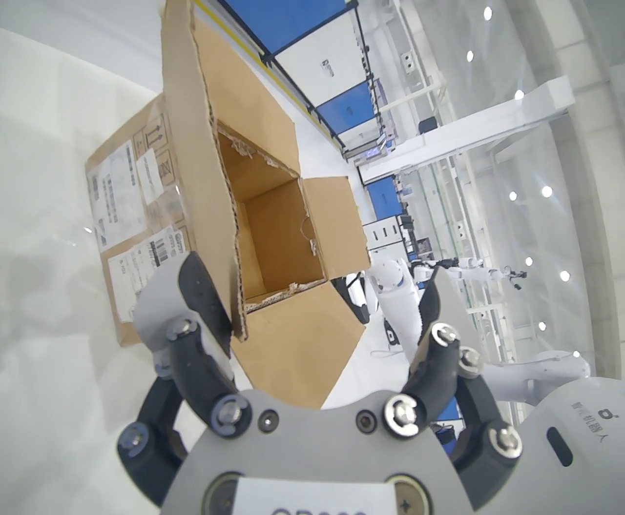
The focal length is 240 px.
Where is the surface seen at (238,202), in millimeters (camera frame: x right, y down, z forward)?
(-186, -129, 538)

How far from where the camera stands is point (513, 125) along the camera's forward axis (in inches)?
212.61

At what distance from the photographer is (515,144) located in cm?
624.2

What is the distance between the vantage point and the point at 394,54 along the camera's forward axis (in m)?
5.72

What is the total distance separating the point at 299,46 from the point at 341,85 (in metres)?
1.11

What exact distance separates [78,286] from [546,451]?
67.2 cm

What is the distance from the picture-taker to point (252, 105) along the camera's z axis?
362mm

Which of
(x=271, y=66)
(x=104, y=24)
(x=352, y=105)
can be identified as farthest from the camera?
(x=352, y=105)

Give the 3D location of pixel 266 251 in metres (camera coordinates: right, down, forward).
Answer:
(-0.118, -0.015, 0.536)

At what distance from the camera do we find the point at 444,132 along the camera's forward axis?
6.17m

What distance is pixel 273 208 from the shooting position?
1.712 ft

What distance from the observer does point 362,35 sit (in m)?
2.69

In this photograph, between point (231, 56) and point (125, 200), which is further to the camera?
point (231, 56)

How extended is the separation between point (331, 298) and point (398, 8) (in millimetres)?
7676

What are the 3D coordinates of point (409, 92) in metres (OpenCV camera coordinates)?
(2.555, -4.635, 6.324)

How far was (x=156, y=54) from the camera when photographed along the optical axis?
1.18 m

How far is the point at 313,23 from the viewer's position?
7.805 ft

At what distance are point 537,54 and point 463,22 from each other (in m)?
2.01

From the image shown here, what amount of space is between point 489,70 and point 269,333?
8.24 meters

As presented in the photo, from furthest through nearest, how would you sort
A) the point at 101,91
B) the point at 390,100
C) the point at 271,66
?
the point at 390,100, the point at 271,66, the point at 101,91

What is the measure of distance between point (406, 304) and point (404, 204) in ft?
25.93

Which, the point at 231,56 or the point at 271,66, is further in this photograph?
the point at 271,66

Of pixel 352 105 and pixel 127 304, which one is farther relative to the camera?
pixel 352 105
